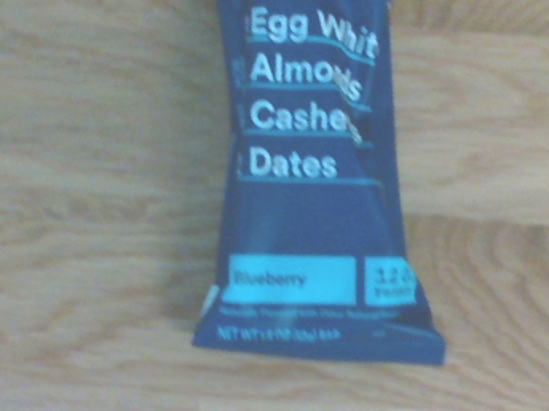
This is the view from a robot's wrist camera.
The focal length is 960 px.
Along the camera's viewing axis, the spot at (530, 293) is 0.261 metres out.
The camera depth at the spot at (492, 18) is 0.269 metres.
The camera is separated from the spot at (468, 214) by 0.262 metres.
